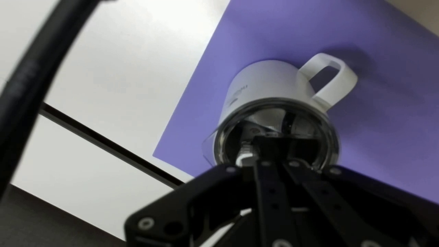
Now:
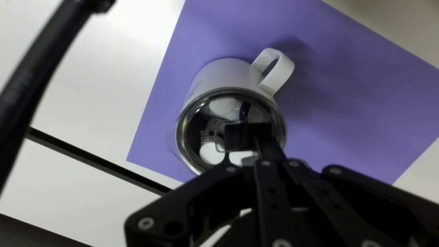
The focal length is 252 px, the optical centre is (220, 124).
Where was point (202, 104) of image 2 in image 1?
[246, 114]
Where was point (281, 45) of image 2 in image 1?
[335, 51]
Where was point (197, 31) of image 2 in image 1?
[243, 28]
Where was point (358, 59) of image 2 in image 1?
[424, 73]
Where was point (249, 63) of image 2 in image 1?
[297, 67]
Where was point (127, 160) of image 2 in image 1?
[154, 155]
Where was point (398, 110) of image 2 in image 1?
out of view
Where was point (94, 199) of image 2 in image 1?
[116, 190]
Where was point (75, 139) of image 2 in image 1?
[104, 129]
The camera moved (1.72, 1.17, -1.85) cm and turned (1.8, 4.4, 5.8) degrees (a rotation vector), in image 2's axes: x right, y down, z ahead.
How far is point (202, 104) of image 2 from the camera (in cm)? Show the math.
Match in image 1: (246, 114)
Lens distortion: small
Without the rotation = (246, 114) rotated by (-1.8, -4.4, -5.8) degrees = (226, 120)
Disparity in x = 226 - 202 = 24 px
Pixels from centre = 226 - 220 = 6 px
Depth = (focal length * move right - pixels from centre * move ahead) / disparity = (252 * 1.72 - 6 * (-1.85)) / 24 = (433.44 - (-11.1)) / 24 = 444.54 / 24 = 18.5 cm
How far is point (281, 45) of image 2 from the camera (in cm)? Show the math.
Match in image 1: (335, 51)
Lens distortion: small
Without the rotation = (335, 51) rotated by (-1.8, -4.4, -5.8) degrees = (304, 52)
Disparity in x = 304 - 281 = 23 px
Pixels from centre = 304 - 220 = 84 px
Depth = (focal length * move right - pixels from centre * move ahead) / disparity = (252 * 1.72 - 84 * (-1.85)) / 23 = (433.44 - (-155.4)) / 23 = 588.84 / 23 = 25.6 cm
